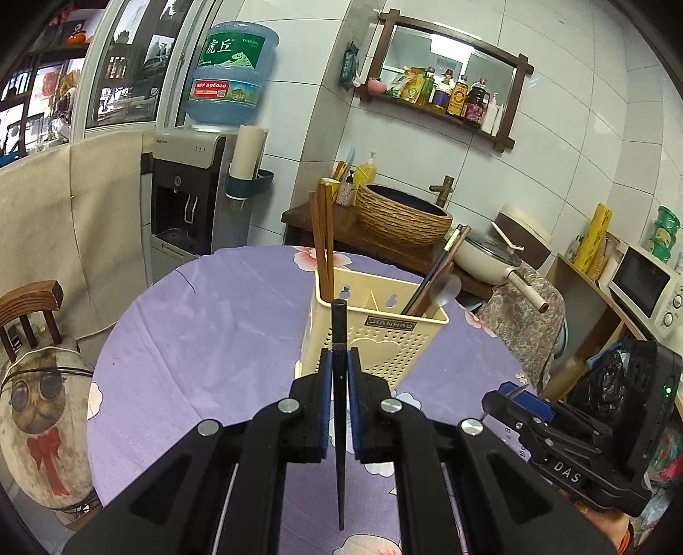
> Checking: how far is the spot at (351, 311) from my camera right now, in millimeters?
239 mm from the camera.
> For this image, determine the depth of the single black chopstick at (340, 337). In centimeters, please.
12.3 cm.
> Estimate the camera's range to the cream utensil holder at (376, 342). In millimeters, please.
It's roughly 266 mm from the lens.
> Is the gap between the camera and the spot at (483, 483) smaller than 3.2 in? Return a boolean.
True
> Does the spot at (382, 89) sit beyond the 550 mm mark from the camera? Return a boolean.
True
